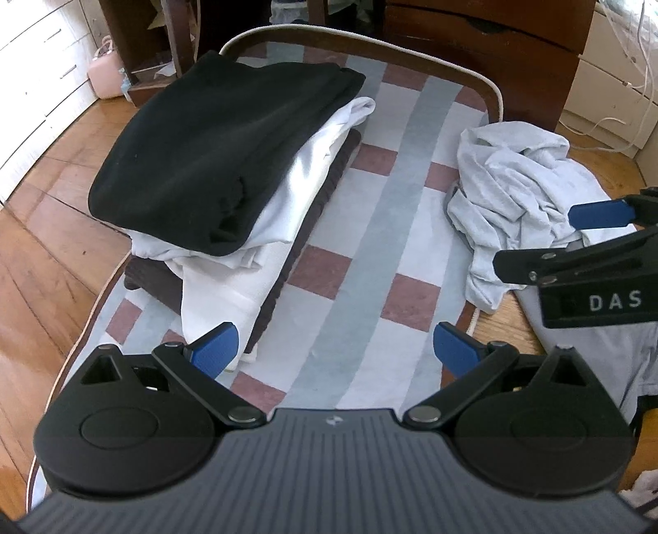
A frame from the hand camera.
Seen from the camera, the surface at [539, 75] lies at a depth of 38.2 centimetres.
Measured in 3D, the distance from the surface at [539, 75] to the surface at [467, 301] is 43.8 centimetres.
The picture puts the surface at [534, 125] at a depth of 47.7 centimetres.
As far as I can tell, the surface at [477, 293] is 39.3 centimetres from the camera.
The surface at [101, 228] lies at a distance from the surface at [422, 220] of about 68.8 centimetres.
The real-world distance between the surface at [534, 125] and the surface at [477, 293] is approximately 39.2 centimetres.
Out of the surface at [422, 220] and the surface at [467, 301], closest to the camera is the surface at [467, 301].
